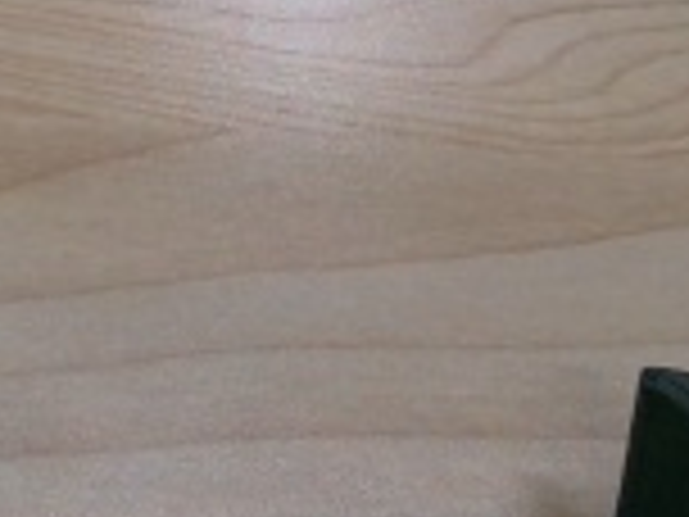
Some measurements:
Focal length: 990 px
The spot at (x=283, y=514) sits 11.2 cm from the camera.
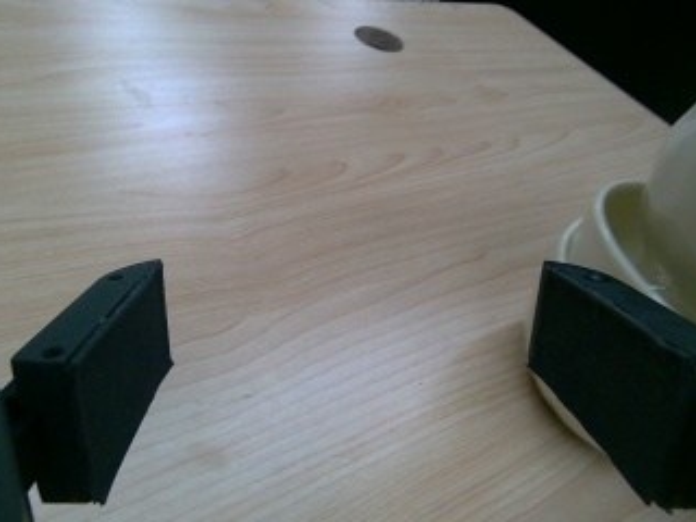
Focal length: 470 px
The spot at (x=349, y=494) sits 17.8 cm from the camera.
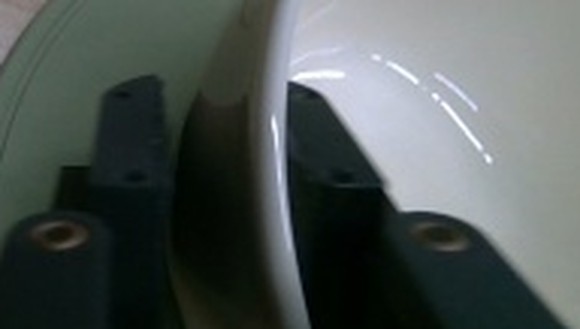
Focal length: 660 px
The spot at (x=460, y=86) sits 16.6 cm from the camera.
